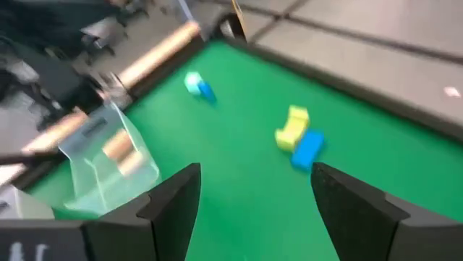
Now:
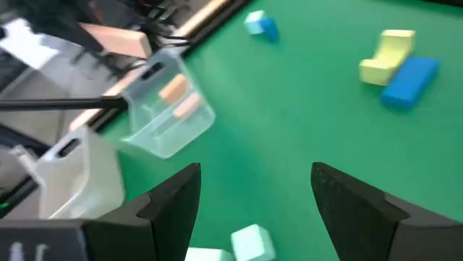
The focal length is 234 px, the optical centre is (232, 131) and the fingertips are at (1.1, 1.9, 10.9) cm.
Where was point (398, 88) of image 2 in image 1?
[302, 154]
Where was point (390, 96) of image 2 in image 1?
[297, 161]
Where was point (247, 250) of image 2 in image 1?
out of view
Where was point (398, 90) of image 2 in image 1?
[302, 157]
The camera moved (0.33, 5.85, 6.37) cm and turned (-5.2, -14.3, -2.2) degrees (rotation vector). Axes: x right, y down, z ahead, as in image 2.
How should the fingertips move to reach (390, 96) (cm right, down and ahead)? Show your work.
Same point in image 1: (297, 161)
Lens distortion: small
Without the rotation = (297, 161) rotated by (5.2, 14.3, 2.2) degrees = (364, 146)
Parallax in y = 146 - 96 = 50 px
Pixels from centre = 146 - 131 = 15 px
Depth = (focal length · move down - pixels from centre · move ahead) / parallax = (234 · 5.85 - 15 · 6.37) / 50 = (1368.9 - 95.55) / 50 = 1273.35 / 50 = 25.5 cm
Right of the camera ≈ 17.4 cm
Down from the camera ≈ -3.8 cm
From the fingertips = (right, down, depth) - fingertips = (17.4, -3.8, 25.5) - (1.1, 1.9, 10.9) = (16.3, -5.7, 14.6) cm
Would closing now pinch that exact spot? no
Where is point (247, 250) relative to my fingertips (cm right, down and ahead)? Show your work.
Same point in image 1: out of view, so can't triangulate
Depth ≈ 21.8 cm
Right of the camera = (x - centre x) · depth / focal length = (247 - 232) · 21.8 / 234 = 1.4 cm
Down from the camera = (y - centre y) · depth / focal length = (250 - 131) · 21.8 / 234 = 11.1 cm
From the fingertips = (right, down, depth) - fingertips = (1.4, 11.1, 21.8) - (1.1, 1.9, 10.9) = (0.3, 9.2, 10.9) cm
Would closing now pinch that exact spot? no
